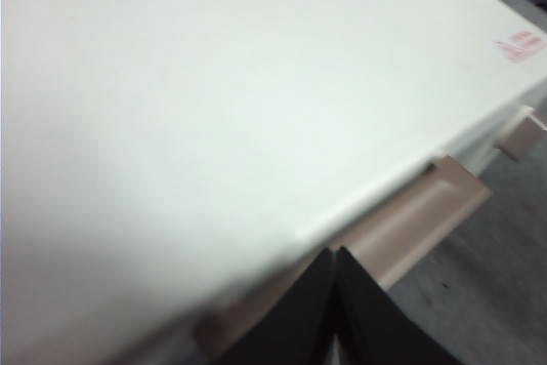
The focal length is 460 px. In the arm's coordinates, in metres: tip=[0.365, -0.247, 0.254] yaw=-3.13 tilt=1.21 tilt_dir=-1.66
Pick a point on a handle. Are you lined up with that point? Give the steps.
Handle: pixel (421, 220)
Where the gripper would land if lowered straight down: (322, 297)
Offset right in the picture ≈ 0.042 m
Offset up in the picture ≈ 0.046 m
Picture right, in the arm's axes = (cos(yaw), sin(yaw)) = (cos(-3.13), sin(-3.13)) = (-1.000, -0.012)
Picture up, in the arm's axes = (-sin(yaw), cos(yaw)) = (0.012, -1.000)
Move = offset right × picture right + offset up × picture up = 0.042 × (-1.000, -0.012) + 0.046 × (0.012, -1.000) = (-0.041, -0.047) m
Target = tip + move = (0.365, -0.247) + (-0.041, -0.047) = (0.324, -0.294) m
Distance to move = √((-0.041)² + (-0.047)²) = 0.062 m
Lined up (within 0.02 m)? 0.062 ≥ 0.02, so no
